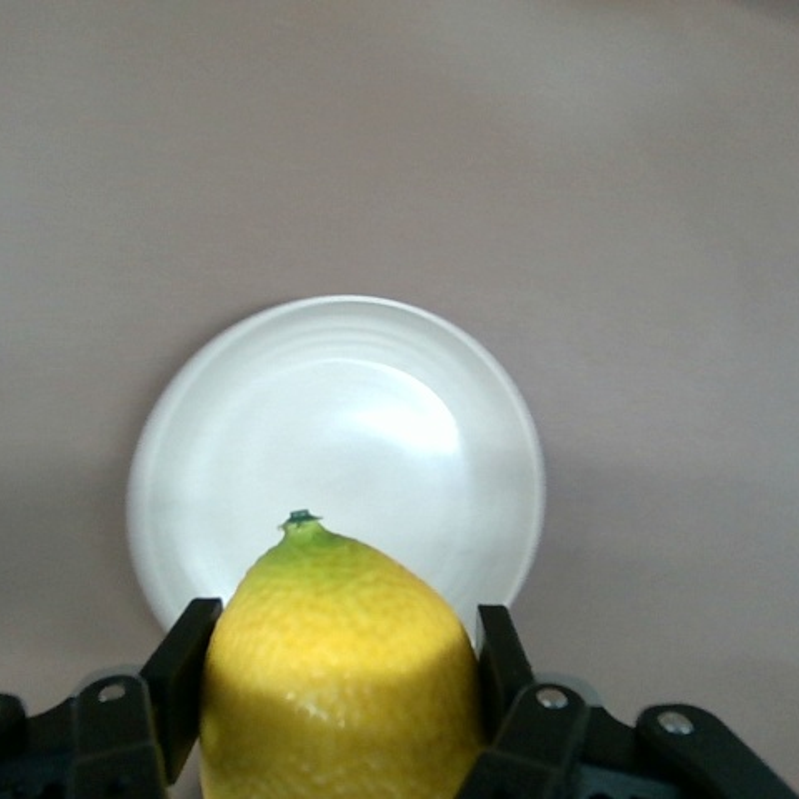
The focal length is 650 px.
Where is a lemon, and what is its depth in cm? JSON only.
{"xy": [342, 665], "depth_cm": 11.7}
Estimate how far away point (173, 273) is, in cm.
30.1
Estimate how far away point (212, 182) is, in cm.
30.4
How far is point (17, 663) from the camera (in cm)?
29.0
